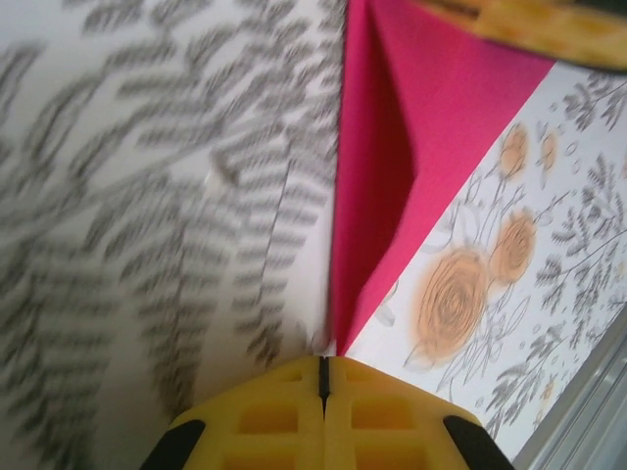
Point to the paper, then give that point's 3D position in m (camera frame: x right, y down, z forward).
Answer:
(411, 147), at (0.025, -0.023, 0.100)

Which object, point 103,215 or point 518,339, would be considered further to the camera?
point 518,339

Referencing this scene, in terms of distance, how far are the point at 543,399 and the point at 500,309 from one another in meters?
0.087

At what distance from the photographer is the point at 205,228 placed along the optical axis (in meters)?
0.073

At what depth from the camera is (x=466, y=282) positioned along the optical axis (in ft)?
0.431

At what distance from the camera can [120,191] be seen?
0.206ft

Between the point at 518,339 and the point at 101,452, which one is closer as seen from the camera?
the point at 101,452

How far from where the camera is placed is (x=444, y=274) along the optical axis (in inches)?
4.82

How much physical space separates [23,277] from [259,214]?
4.1 centimetres

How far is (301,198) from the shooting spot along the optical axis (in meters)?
0.084

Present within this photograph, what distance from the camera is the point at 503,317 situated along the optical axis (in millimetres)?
152

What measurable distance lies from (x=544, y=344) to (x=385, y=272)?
0.422 feet

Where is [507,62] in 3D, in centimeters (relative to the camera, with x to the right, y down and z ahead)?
(6.0, -5.5, 11.9)

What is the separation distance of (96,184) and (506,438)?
0.199m

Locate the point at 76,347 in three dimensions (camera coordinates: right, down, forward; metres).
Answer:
(-0.040, 0.019, 0.063)

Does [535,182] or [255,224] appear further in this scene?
[535,182]

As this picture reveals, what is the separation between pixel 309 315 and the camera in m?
0.092

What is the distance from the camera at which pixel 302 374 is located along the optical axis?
8.1 cm
